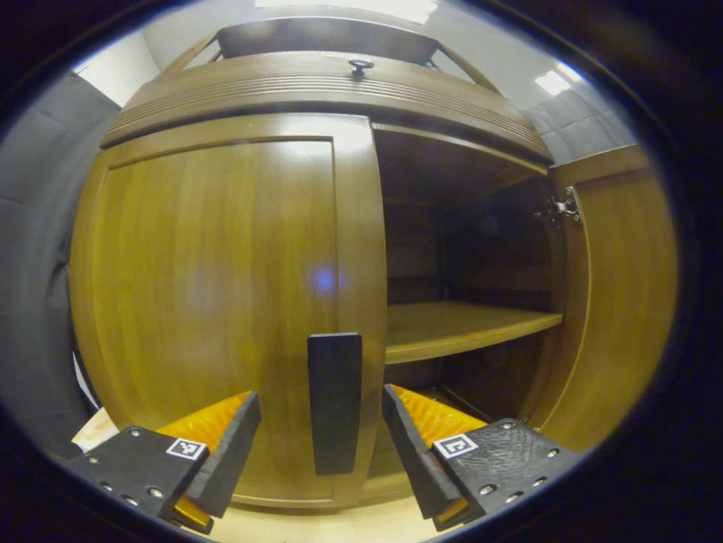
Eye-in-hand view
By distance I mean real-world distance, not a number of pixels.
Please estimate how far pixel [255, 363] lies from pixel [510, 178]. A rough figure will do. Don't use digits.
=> forty-one centimetres
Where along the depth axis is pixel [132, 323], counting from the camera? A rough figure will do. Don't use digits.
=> twelve centimetres
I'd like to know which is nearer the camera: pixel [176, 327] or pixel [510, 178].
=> pixel [176, 327]
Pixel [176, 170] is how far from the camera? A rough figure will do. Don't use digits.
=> thirteen centimetres
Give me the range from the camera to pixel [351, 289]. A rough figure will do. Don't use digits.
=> seventeen centimetres
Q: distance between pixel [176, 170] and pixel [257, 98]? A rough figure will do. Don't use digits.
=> eleven centimetres
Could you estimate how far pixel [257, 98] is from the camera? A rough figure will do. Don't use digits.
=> fifteen centimetres
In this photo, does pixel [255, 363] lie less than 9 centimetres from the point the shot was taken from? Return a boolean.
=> false
